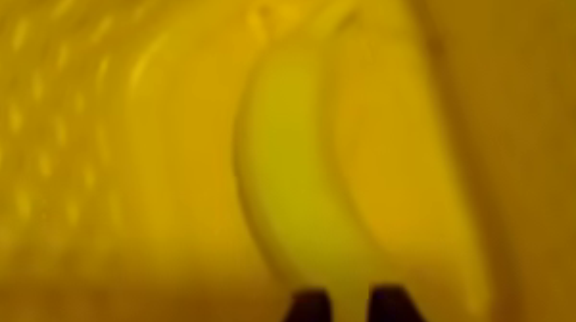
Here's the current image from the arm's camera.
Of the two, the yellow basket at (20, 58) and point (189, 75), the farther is point (189, 75).
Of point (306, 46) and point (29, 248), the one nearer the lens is point (29, 248).
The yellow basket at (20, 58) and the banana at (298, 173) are 10.9 centimetres apart.
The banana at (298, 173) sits 27.1 centimetres from the camera.
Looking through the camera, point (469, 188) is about 26.3 centimetres away.
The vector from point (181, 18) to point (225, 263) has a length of 9.9 centimetres.
